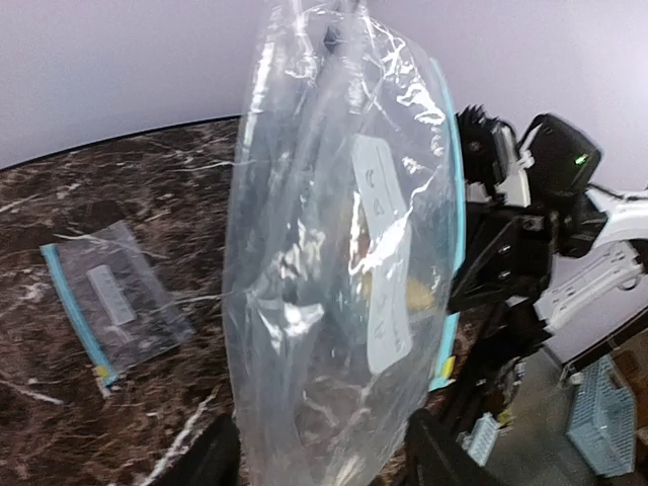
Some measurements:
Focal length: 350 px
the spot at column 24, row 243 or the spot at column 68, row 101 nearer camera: The spot at column 24, row 243
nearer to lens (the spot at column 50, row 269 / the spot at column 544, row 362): The spot at column 50, row 269
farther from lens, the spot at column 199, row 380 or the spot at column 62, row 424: The spot at column 199, row 380
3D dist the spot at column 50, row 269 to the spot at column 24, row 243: 6.2 centimetres
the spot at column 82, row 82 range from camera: 43.4 centimetres
